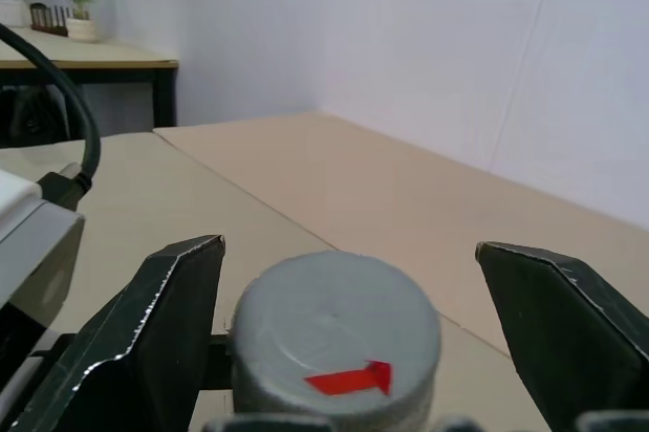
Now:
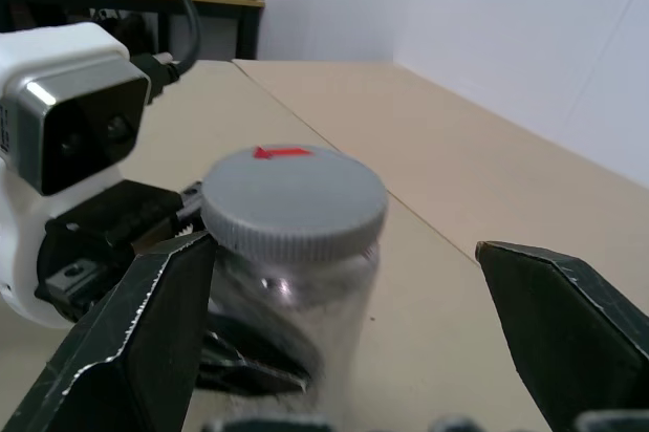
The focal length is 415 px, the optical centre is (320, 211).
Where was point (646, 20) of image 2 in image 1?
[544, 53]
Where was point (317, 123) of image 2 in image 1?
[254, 187]
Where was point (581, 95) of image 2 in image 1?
[502, 125]
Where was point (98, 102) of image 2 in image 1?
moved
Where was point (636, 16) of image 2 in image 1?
[535, 50]
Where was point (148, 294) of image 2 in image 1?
on the gripper
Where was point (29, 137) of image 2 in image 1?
out of view
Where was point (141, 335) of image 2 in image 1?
on the gripper
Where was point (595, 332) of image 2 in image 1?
on the gripper
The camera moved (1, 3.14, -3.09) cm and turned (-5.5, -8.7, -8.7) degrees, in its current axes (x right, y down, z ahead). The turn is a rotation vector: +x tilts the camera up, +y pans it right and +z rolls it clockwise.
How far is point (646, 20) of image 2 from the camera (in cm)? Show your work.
In image 1: (544, 53)
Lens distortion: small
With the camera's turn undone = (544, 53) rotated by (5.5, 8.7, 8.7) degrees = (674, 32)
Disparity in x = 674 - 646 = 28 px
Pixels from centre = 674 - 320 = 354 px
Depth = (focal length * move right - pixels from centre * move ahead) / disparity = (415 * 1 - 354 * (-3.09)) / 28 = (415 - (-1093.86)) / 28 = 1508.86 / 28 = 53.9 cm
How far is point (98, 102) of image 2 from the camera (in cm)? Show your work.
In image 1: it moved, so can't triangulate
Estimated depth ≈ 12.5 cm
